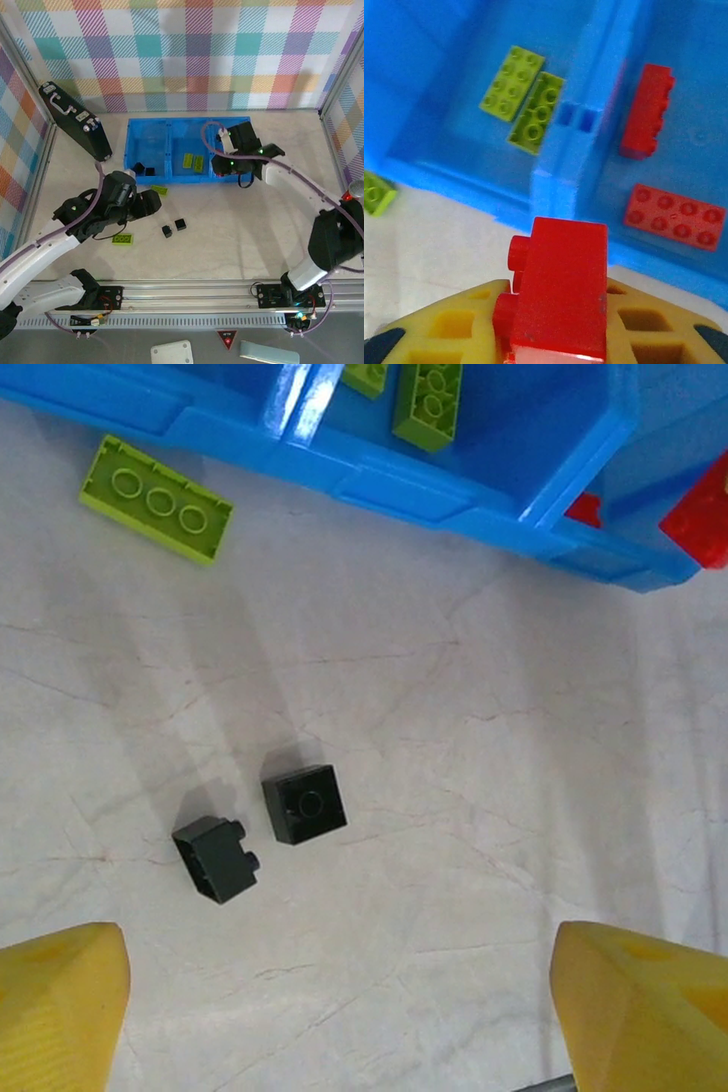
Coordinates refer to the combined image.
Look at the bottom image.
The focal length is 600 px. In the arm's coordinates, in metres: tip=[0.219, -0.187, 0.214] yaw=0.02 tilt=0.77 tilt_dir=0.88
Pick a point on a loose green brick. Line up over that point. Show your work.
Loose green brick: pixel (157, 499)
Spot straight below the gripper: (94, 853)
Error right in the image ≈ 0.019 m
Error up in the image ≈ 0.161 m
Image right, in the arm's axes = (cos(yaw), sin(yaw)) = (cos(0.02), sin(0.02)) = (1.000, 0.020)
Image up, in the arm's axes = (-sin(yaw), cos(yaw)) = (-0.020, 1.000)
Move = error right × image right + error up × image up = 0.019 × (1.000, 0.020) + 0.161 × (-0.020, 1.000) = (0.016, 0.161) m
Target = tip + move = (0.219, -0.187) + (0.016, 0.161) = (0.235, -0.026) m
Distance to move = √(0.016² + 0.161²) = 0.162 m
Lined up before moving (within 0.02 m)? 0.162 ≥ 0.02, so no
